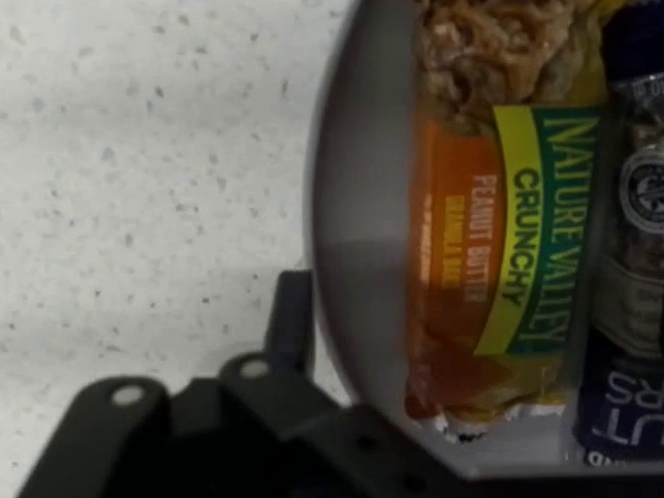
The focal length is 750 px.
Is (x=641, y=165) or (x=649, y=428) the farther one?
(x=649, y=428)

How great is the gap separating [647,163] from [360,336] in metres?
0.084

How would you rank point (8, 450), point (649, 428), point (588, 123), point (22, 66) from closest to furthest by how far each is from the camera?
1. point (588, 123)
2. point (22, 66)
3. point (649, 428)
4. point (8, 450)

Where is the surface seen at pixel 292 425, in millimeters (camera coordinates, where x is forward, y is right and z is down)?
(103, -5, 24)

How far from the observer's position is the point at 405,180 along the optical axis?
18.7 cm

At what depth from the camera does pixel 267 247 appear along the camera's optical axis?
203mm

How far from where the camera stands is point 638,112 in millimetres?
168

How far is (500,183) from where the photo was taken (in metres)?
0.162

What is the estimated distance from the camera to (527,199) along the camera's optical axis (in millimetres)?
165

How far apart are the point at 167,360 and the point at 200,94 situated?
8.2 cm

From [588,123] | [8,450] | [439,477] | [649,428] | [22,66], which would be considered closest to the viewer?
[439,477]

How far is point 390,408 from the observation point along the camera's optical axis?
0.708 feet

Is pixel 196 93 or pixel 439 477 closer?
pixel 439 477

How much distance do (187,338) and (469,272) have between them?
0.087 metres

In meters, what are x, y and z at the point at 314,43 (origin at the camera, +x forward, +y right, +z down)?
(0.175, -0.004, -0.048)

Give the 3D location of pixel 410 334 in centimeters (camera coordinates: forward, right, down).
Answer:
(19.3, 2.0, 2.2)

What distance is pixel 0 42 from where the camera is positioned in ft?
0.573

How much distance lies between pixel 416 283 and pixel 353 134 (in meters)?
0.039

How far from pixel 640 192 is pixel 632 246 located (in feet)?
0.049

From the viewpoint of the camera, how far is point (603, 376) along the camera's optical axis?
0.670 feet

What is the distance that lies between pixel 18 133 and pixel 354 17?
8.9cm

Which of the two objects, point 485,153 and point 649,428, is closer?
point 485,153

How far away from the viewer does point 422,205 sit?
170 mm
